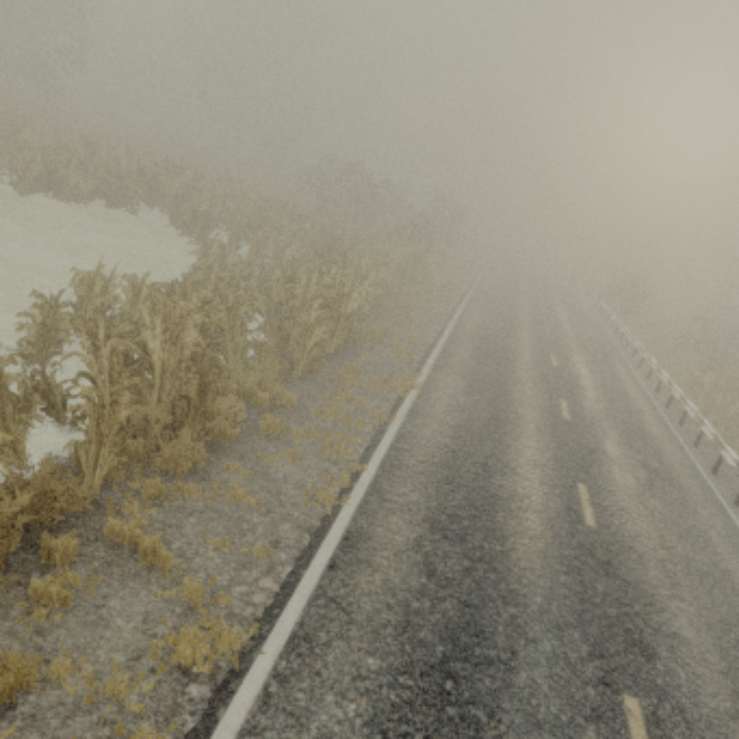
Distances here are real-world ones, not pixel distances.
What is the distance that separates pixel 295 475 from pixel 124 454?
2.39m

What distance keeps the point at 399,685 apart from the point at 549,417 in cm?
1086

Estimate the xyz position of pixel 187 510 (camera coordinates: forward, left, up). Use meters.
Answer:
(8.40, 2.17, -1.70)

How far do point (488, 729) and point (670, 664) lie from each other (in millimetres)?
3142

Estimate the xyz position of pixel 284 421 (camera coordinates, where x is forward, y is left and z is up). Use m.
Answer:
(11.25, 1.34, -0.85)

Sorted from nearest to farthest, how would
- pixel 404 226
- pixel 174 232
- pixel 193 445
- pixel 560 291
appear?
pixel 193 445 → pixel 174 232 → pixel 404 226 → pixel 560 291

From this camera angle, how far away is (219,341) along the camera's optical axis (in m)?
12.6

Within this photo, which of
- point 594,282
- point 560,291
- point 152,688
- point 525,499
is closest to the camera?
point 152,688

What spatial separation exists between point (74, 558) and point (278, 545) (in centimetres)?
227

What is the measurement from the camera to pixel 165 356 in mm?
9784

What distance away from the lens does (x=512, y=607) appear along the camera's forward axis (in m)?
8.10

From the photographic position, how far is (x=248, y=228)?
27.3 metres

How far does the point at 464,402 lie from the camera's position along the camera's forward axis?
1543 cm

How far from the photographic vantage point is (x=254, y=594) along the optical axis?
23.9 ft

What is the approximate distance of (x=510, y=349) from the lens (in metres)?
22.3

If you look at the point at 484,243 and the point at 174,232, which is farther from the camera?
the point at 484,243

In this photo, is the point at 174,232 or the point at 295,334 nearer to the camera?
the point at 295,334

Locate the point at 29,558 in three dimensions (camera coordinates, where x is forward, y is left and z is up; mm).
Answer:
(6804, 3262, -1824)

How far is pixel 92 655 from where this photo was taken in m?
5.92

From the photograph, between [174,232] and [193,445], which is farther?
[174,232]

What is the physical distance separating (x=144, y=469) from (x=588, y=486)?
26.1 ft
